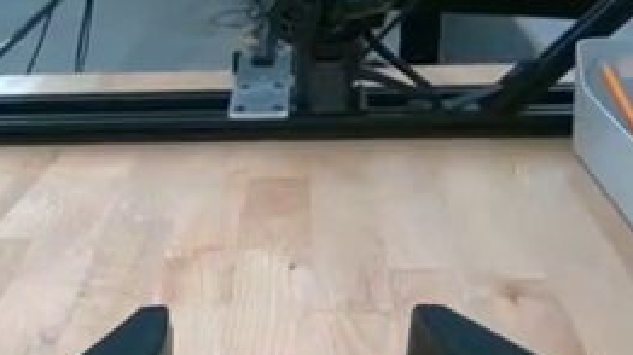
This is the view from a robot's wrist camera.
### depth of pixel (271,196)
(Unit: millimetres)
Approx. 577 mm

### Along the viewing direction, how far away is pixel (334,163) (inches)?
Approx. 24.7 in

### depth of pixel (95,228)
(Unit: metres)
Approx. 0.537 m

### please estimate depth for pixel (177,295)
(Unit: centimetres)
Approx. 46.6 cm

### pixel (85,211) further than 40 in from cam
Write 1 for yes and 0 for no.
0

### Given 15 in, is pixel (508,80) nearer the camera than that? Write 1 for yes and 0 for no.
0

